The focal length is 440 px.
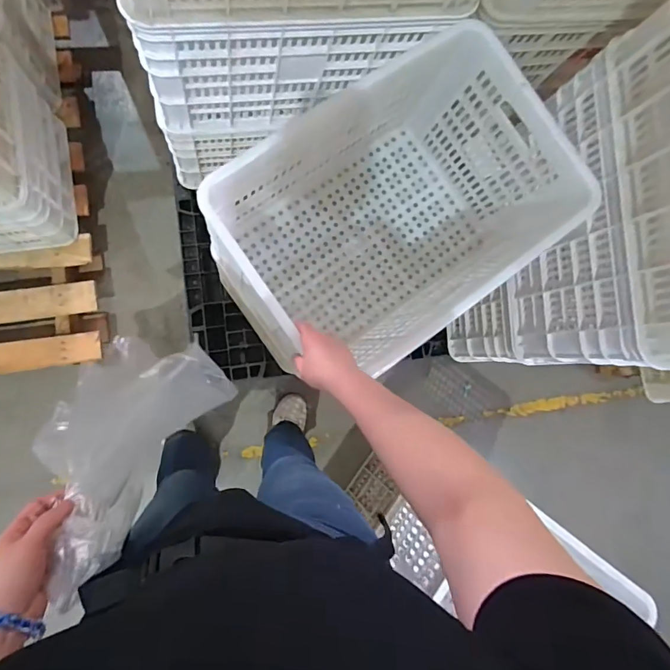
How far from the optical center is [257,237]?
2.891ft

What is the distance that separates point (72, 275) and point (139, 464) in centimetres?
79.4

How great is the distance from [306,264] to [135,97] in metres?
0.86

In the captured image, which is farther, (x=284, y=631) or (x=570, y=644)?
(x=284, y=631)

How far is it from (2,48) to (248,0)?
0.61 metres

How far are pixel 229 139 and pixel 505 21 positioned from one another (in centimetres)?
55.3

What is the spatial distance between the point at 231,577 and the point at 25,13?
1286 millimetres

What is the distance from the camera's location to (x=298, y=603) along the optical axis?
1.165 feet

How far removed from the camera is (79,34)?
1.24m

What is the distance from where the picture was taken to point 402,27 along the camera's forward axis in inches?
26.86

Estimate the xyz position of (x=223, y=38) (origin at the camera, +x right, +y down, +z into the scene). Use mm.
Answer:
(-168, -446, 621)

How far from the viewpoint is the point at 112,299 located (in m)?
1.20

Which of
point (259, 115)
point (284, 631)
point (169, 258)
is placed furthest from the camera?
point (169, 258)

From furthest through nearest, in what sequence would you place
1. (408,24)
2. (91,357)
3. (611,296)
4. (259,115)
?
(91,357) → (259,115) → (611,296) → (408,24)

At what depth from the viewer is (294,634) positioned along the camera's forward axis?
0.35 m

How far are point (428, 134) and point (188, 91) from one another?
0.49m

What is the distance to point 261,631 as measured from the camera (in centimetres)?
34.2

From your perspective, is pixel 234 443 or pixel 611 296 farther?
pixel 234 443

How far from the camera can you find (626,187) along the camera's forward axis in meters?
0.71

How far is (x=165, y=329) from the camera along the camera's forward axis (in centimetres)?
126.3

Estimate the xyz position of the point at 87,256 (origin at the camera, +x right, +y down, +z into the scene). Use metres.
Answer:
(-0.663, -0.211, 1.105)

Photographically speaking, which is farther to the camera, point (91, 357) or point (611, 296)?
point (91, 357)

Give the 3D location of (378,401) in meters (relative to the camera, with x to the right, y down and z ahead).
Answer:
(0.046, 0.073, 0.508)
